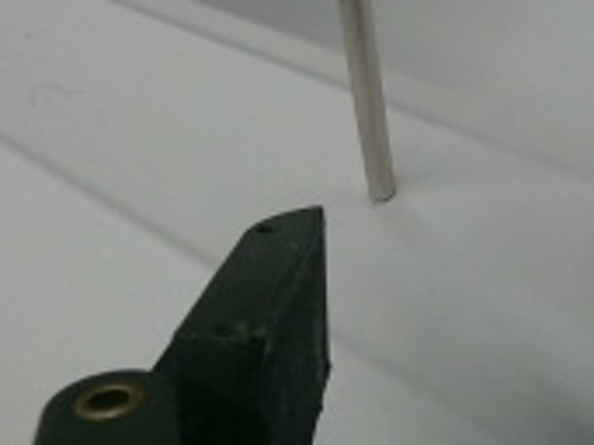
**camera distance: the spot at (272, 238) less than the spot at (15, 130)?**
yes

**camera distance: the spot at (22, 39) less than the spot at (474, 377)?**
no

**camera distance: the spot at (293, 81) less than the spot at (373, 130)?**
no

